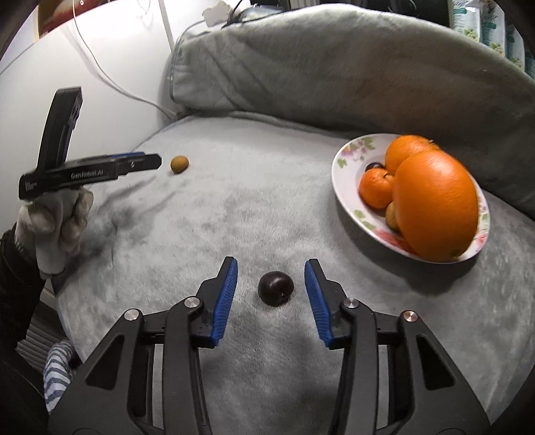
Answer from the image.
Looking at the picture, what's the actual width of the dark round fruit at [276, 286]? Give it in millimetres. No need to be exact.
24mm

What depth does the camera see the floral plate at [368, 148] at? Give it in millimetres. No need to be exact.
213mm

